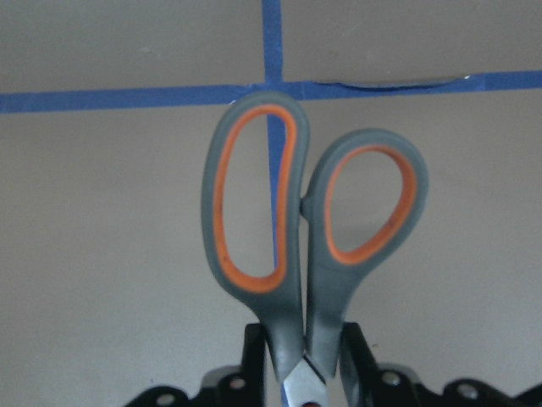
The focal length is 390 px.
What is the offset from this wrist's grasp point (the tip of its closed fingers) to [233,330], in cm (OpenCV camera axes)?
(-3.6, 1.8, 7.8)

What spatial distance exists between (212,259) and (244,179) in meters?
0.052

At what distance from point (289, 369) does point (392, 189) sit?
0.127 meters

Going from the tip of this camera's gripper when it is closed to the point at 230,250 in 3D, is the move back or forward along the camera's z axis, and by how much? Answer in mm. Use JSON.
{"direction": "forward", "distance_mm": 69}

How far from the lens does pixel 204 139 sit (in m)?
0.216

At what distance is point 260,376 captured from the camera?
11.9 centimetres

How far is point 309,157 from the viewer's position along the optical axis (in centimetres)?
22.3

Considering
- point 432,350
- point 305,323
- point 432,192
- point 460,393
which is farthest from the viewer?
point 432,350

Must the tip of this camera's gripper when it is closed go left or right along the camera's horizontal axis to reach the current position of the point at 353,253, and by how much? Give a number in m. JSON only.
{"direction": "right", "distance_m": 0.020}

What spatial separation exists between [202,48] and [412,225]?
154 mm

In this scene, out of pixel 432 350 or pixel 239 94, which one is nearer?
pixel 239 94

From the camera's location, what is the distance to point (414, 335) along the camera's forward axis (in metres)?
0.251

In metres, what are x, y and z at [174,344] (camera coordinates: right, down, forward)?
(-0.060, 0.085, 0.239)

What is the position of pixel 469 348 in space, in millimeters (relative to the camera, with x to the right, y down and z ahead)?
(129, 93, 256)

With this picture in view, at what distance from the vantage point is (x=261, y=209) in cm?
22.6

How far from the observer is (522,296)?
25.1 centimetres

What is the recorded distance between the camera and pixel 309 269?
0.469 feet

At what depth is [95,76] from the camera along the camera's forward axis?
205 millimetres

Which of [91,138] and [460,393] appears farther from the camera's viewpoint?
[91,138]

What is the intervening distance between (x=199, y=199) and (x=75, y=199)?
0.222ft

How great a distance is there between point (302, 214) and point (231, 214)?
0.089 meters

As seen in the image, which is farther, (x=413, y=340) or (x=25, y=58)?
(x=413, y=340)

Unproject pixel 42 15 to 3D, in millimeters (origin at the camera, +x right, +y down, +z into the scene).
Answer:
(-116, -96, 197)

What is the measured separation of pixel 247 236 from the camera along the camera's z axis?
0.228 m

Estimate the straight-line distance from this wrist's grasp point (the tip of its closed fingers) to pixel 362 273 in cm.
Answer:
3.9

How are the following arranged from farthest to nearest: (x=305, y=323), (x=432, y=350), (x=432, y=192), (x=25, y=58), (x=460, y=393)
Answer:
(x=432, y=350)
(x=432, y=192)
(x=25, y=58)
(x=305, y=323)
(x=460, y=393)

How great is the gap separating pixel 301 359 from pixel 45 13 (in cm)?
20.5
